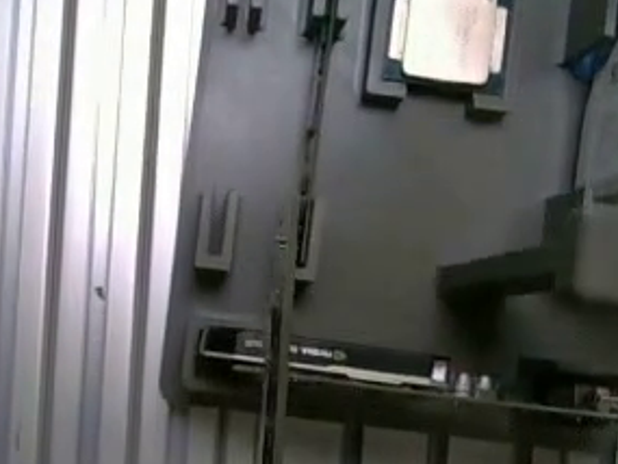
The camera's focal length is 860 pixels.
range to point (439, 391) (mm)	314
point (393, 428) depth estimate (mm)	387
distance from camera to the grey tray at (408, 198) (mm)	396
3D dist the grey tray at (408, 198) to point (345, 176) (mm)	30
